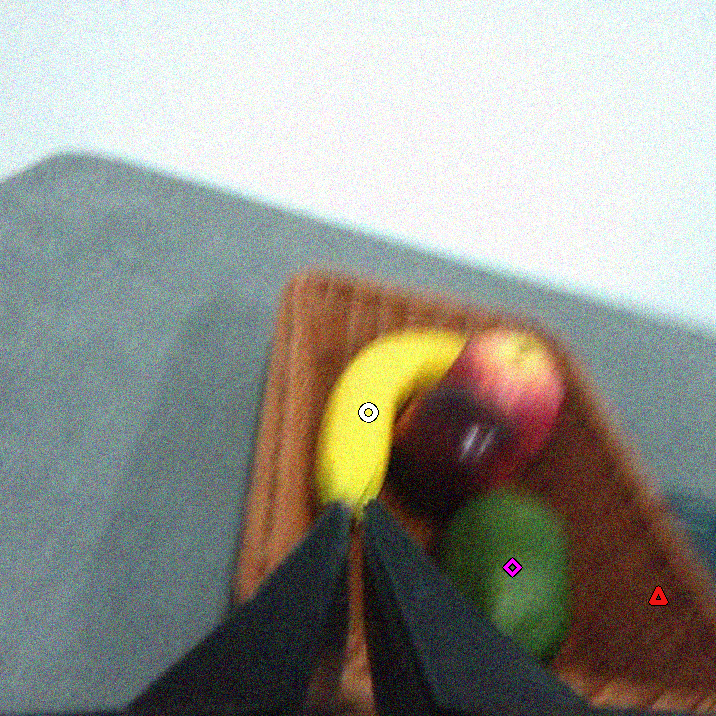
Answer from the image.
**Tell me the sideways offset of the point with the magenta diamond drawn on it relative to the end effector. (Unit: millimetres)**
60 millimetres right

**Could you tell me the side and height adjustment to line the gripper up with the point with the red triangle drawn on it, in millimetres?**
130 millimetres right, 129 millimetres down

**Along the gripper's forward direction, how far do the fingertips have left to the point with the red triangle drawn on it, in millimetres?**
~135 millimetres

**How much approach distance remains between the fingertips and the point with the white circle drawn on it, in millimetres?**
~213 millimetres

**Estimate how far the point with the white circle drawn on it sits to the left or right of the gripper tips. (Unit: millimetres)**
5 millimetres right

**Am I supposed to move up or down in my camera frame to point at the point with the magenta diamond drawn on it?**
down

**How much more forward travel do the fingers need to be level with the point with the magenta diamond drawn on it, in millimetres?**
~115 millimetres

